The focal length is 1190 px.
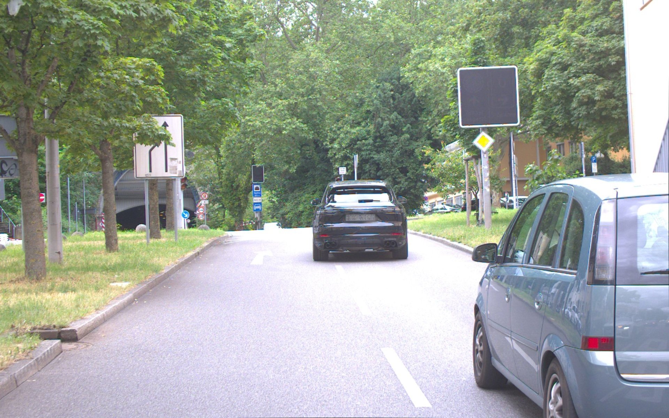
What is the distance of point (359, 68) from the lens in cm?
7590

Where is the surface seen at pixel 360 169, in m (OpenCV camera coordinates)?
(1.67, -2.05, 69.89)

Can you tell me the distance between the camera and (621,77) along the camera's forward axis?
30.1m

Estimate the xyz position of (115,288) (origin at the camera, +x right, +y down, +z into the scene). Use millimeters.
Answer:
(-2991, 1155, 16496)

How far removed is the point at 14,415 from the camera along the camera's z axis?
322 inches

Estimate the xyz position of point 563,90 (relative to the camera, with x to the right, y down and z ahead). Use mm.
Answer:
(5913, -2909, 30480)

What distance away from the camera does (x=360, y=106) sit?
73523mm

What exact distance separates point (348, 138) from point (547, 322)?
64303 millimetres

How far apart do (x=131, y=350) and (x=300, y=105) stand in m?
60.8

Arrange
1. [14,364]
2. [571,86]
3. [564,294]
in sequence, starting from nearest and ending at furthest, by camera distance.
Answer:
[564,294], [14,364], [571,86]

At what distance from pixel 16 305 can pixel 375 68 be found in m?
58.5

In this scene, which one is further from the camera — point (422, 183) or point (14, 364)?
point (422, 183)

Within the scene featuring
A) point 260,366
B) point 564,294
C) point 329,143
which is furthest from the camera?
point 329,143

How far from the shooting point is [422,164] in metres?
68.4

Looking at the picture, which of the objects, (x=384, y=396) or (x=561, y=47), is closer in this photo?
(x=384, y=396)

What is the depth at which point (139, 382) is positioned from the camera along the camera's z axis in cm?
960

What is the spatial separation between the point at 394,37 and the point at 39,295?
59.5 m

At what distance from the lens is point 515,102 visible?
101 ft

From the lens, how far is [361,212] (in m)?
23.7

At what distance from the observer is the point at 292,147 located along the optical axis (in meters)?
75.1

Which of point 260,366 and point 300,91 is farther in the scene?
point 300,91

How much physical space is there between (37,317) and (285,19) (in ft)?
197

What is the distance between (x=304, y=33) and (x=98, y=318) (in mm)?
64409
